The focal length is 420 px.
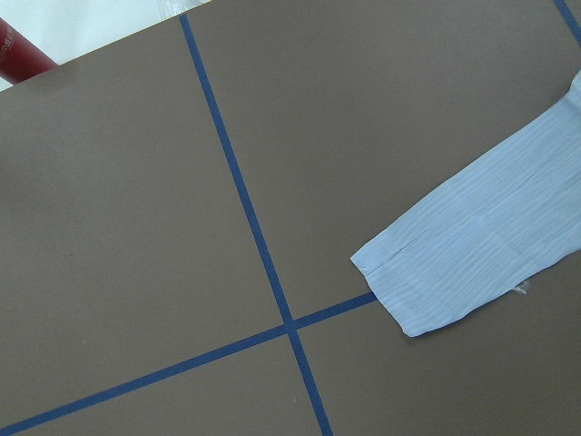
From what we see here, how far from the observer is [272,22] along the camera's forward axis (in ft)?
1.65

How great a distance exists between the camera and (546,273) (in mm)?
415

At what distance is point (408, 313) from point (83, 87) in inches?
18.27

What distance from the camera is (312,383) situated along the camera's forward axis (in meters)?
0.42

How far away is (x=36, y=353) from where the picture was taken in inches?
18.40

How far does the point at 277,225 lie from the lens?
45.9 centimetres

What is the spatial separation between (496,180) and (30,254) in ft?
1.72

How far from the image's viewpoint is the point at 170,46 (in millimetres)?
516

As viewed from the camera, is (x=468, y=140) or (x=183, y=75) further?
(x=183, y=75)

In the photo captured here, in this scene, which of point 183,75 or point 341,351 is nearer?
point 341,351

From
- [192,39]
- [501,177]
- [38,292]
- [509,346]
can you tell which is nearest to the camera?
[509,346]

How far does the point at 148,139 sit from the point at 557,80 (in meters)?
0.46

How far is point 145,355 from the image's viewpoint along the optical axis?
452 mm

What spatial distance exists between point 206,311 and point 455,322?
25.5cm

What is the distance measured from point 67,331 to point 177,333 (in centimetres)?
12.7

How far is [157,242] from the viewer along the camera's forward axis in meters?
0.47

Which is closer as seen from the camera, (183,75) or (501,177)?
(501,177)

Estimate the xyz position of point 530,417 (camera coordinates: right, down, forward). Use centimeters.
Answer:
(22.5, 18.5, 39.4)

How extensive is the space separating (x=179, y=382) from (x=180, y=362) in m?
0.02

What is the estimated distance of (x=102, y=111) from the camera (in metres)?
0.51

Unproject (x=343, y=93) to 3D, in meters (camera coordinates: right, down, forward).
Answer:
(0.059, -0.144, 0.477)

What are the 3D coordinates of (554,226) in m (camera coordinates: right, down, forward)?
(0.263, 0.006, 0.420)

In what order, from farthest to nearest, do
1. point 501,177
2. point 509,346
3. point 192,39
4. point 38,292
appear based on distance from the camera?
1. point 192,39
2. point 38,292
3. point 501,177
4. point 509,346
